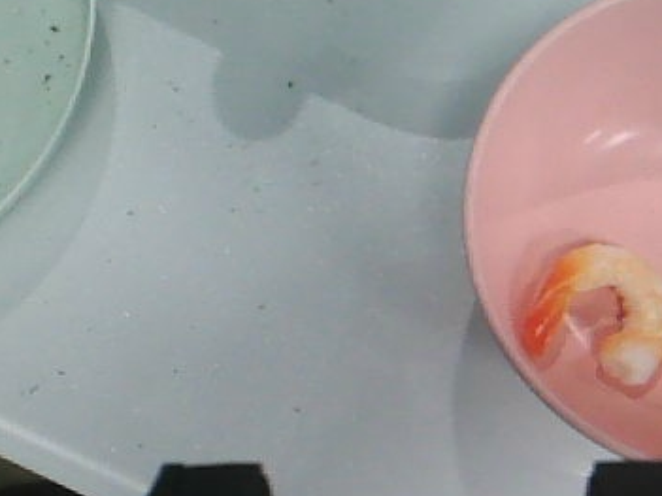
In this image, the depth of the point at (36, 468) is roughly 0.28m.
The segment joining the point at (510, 165) and the point at (291, 395) has a length of 0.10m.
The camera is separated from the point at (510, 387) by 0.28m.
The camera is separated from the point at (97, 21) by 0.32m.
The point at (510, 165) sits 0.26m from the camera.
The point at (610, 80) sits 0.27m from the camera.
The distance from the point at (576, 263) to the point at (610, 80) is 0.05m.
In this image, the depth of the point at (291, 395) is roughly 0.28m.
